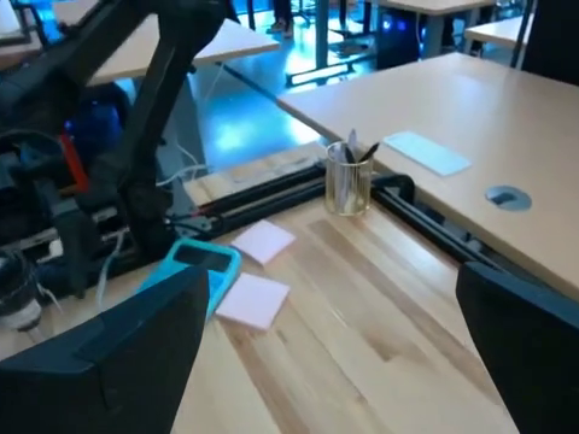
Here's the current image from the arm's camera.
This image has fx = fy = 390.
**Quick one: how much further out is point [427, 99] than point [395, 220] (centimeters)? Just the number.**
43.6

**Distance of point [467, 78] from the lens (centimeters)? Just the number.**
123.8

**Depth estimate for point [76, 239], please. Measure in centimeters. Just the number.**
38.9

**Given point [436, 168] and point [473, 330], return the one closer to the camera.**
point [473, 330]

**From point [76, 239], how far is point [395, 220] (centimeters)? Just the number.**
48.8

